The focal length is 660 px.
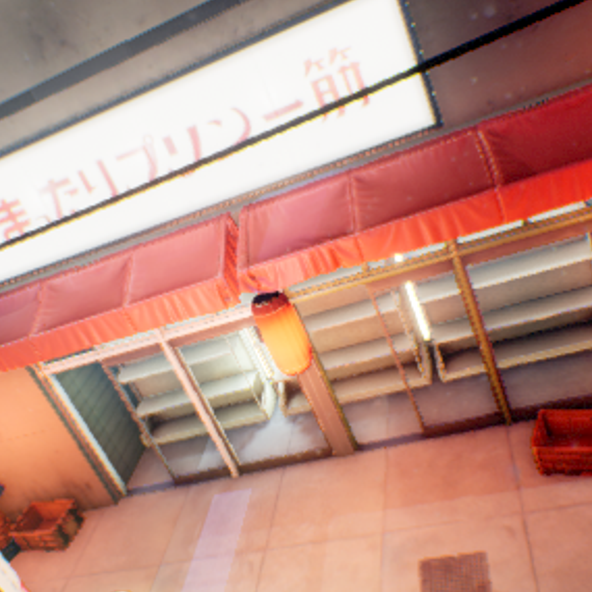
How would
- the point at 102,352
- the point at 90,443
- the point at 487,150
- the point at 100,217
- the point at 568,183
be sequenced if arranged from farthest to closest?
the point at 90,443 → the point at 102,352 → the point at 100,217 → the point at 487,150 → the point at 568,183

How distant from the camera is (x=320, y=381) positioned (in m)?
8.53

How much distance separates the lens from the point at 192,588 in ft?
26.0

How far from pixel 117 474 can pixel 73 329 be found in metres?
3.67

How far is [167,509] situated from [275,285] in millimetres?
4536

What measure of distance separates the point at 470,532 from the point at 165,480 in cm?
485

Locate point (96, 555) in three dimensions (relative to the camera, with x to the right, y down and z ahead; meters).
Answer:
(-2.86, 3.69, 9.12)

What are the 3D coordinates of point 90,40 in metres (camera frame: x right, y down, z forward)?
(-2.15, -2.63, 6.77)

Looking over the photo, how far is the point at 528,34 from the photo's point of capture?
257 inches

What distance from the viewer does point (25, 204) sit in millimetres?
8024

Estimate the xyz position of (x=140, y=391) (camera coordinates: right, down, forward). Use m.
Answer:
(-2.76, 1.67, 11.33)

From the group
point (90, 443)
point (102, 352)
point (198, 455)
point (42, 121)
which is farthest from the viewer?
point (198, 455)

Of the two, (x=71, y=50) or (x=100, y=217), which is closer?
(x=71, y=50)

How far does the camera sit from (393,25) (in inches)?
259

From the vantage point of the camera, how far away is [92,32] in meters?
6.73

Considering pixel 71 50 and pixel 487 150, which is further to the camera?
pixel 71 50

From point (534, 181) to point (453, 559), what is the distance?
3.89m

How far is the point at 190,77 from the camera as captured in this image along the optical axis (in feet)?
23.1

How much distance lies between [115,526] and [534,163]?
746 centimetres

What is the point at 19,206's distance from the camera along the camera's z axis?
8.06m

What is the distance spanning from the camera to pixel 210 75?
701 cm

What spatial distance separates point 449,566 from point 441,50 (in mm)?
5183

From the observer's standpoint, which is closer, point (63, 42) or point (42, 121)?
point (63, 42)
